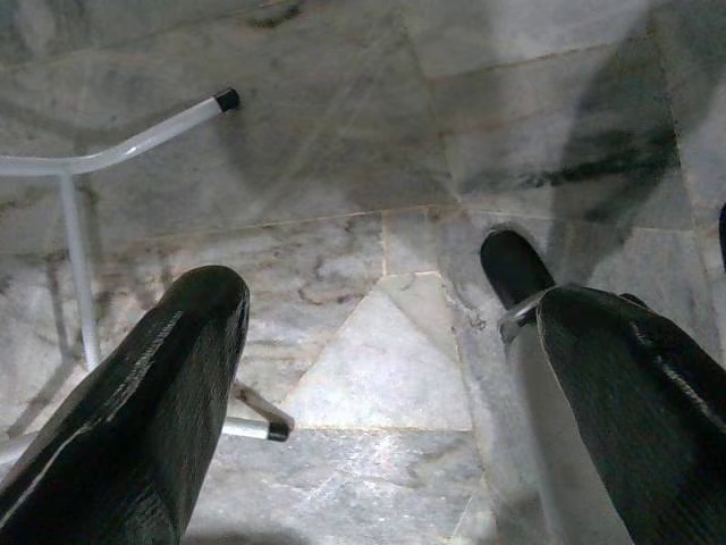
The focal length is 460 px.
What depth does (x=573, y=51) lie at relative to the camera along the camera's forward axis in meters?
0.557

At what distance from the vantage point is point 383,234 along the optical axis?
0.621 m

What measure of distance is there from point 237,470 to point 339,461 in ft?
0.555

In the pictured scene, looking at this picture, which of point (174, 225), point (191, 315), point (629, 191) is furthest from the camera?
point (174, 225)

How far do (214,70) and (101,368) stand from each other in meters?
0.681

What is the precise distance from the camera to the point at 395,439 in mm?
642

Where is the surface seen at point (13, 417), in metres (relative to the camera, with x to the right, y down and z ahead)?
(-0.627, 0.261, 0.813)

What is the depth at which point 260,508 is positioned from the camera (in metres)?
0.705

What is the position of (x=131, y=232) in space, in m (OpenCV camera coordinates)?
(-0.362, -0.059, 0.707)

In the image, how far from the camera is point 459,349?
61.1cm

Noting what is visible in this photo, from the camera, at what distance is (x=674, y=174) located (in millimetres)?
544

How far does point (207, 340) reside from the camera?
7.5 cm

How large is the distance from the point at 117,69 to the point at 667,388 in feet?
2.659

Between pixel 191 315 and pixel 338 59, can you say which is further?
pixel 338 59

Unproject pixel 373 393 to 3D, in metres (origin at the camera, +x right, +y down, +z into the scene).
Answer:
(0.012, 0.172, 0.643)

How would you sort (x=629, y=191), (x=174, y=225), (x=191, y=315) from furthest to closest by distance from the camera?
(x=174, y=225)
(x=629, y=191)
(x=191, y=315)

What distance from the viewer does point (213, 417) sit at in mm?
79

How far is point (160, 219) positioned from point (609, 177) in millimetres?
625

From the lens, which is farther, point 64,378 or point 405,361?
point 64,378

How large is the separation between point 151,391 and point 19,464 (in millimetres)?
16

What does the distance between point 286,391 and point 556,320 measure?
0.623 m

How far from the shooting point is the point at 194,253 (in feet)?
2.249

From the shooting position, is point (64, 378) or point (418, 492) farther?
point (64, 378)
